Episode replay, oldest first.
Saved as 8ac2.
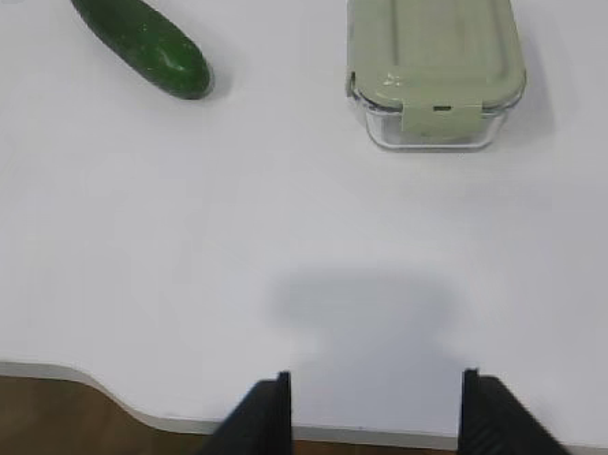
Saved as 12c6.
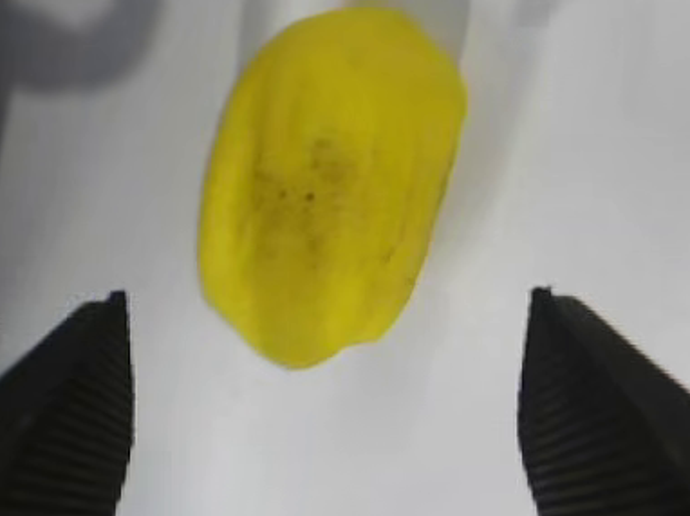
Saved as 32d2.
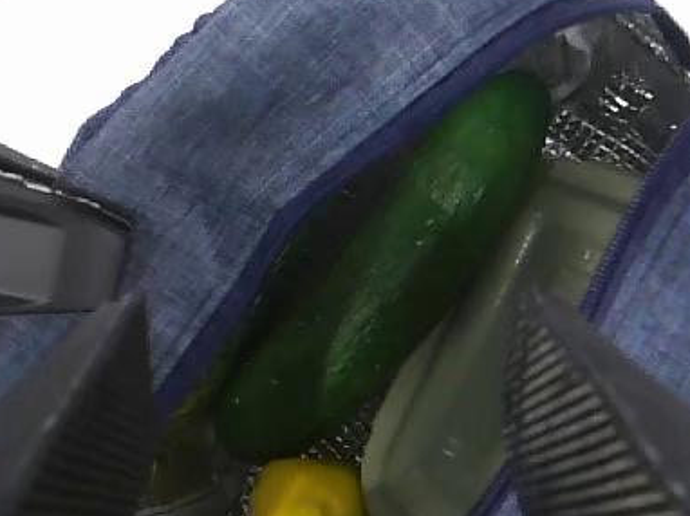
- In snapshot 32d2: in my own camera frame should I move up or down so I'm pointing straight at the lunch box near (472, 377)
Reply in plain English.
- Shift down.
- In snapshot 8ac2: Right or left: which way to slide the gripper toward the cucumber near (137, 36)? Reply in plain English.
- Left.
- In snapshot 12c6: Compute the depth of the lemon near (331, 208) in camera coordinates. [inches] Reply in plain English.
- That's 5.3 inches.
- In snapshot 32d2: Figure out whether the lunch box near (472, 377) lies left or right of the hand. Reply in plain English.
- Confirmed: right.
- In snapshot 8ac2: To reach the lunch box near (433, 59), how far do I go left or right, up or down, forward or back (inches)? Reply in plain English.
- It needs 1.6 inches right, 1.1 inches up and 12.5 inches forward.
